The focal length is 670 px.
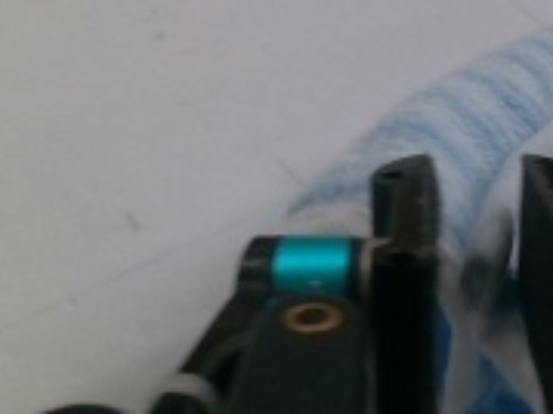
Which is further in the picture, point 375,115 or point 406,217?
point 375,115

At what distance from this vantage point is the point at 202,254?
16.5 cm

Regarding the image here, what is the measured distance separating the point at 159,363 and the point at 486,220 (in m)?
0.073

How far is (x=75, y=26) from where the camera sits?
0.687 ft

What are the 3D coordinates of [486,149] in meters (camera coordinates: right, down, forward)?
(0.053, -0.014, 0.162)

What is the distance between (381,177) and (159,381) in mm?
71

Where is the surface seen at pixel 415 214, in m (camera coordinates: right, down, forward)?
(0.018, 0.001, 0.086)

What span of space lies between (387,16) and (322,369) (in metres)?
0.205

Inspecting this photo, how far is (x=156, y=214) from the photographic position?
170 millimetres

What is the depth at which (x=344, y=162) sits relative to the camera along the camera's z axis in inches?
7.04

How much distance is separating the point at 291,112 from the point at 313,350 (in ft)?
0.468

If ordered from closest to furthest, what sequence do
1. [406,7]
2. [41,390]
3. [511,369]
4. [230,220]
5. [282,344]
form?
[282,344], [511,369], [41,390], [230,220], [406,7]

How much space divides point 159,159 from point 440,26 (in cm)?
12.7

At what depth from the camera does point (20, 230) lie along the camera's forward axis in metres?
0.161

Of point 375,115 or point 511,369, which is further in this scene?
point 375,115

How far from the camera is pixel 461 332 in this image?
10.4 cm

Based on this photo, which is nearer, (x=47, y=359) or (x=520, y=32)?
(x=47, y=359)

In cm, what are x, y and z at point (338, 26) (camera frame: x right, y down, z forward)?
(2.2, -6.4, 23.5)

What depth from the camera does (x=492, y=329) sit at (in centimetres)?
10.7

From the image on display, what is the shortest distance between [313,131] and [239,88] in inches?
1.03

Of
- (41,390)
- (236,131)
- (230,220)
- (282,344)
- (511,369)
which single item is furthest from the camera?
(236,131)

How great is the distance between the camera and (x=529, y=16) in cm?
26.6

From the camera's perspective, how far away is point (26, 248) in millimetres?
159
